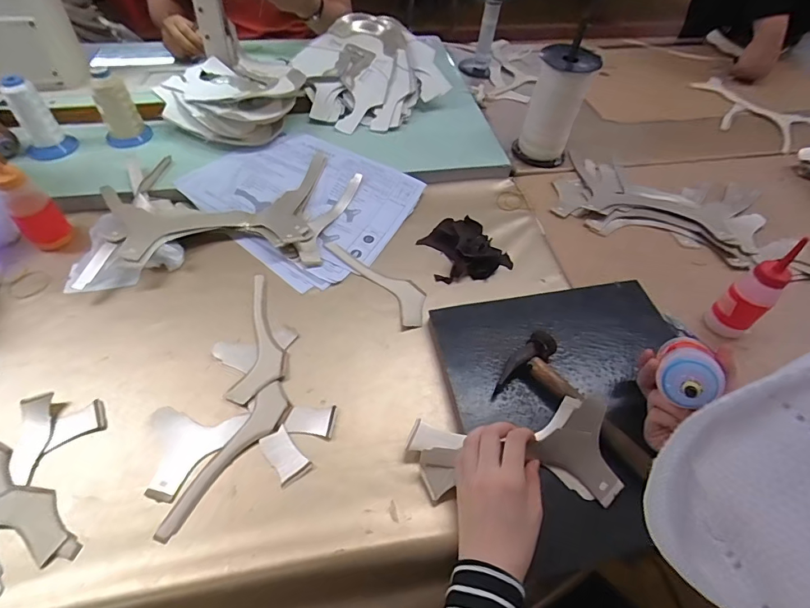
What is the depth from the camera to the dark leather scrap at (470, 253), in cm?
64.7
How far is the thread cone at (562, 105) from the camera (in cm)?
78.7
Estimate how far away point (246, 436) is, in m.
0.459
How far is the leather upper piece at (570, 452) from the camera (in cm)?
43.7
